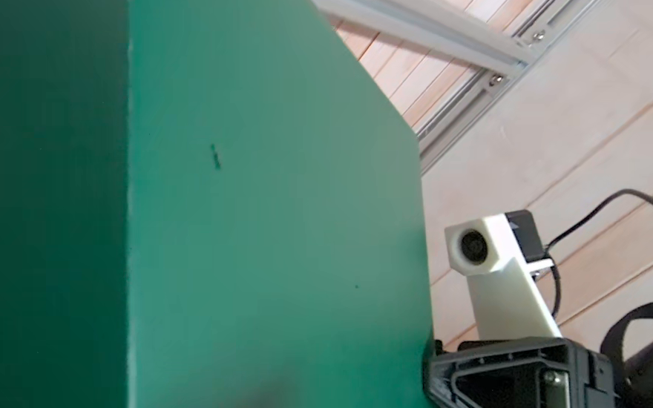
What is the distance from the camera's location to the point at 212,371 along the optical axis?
0.275 feet

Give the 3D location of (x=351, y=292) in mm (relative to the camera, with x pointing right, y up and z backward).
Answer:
(6, -26, -161)

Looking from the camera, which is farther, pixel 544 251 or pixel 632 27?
pixel 632 27

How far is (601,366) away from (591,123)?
1.519 feet

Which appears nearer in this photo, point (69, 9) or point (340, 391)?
point (69, 9)

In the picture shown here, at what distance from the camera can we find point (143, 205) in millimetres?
72

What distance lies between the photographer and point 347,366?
0.150 meters

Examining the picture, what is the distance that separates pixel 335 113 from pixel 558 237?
60.7cm

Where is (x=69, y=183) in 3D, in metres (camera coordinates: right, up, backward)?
(-0.041, 0.003, -0.072)

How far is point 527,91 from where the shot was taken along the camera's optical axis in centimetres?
70.9

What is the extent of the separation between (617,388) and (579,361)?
0.208ft

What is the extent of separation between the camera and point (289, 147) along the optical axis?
0.131m

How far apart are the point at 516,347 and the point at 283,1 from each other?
208 mm

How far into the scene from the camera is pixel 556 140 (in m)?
0.706

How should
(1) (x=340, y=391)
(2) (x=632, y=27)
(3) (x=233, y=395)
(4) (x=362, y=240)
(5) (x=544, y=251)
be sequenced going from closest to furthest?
(3) (x=233, y=395)
(1) (x=340, y=391)
(4) (x=362, y=240)
(5) (x=544, y=251)
(2) (x=632, y=27)

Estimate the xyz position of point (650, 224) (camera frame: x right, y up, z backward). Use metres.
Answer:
(0.352, -0.021, -0.680)

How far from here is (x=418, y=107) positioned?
629 mm

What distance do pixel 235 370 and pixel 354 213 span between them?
0.305 feet

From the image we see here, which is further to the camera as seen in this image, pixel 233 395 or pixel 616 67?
pixel 616 67

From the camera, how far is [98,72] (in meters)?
0.074

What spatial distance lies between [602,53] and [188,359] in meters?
0.705

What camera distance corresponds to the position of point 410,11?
1.220 feet

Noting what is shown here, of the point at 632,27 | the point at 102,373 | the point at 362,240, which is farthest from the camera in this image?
the point at 632,27
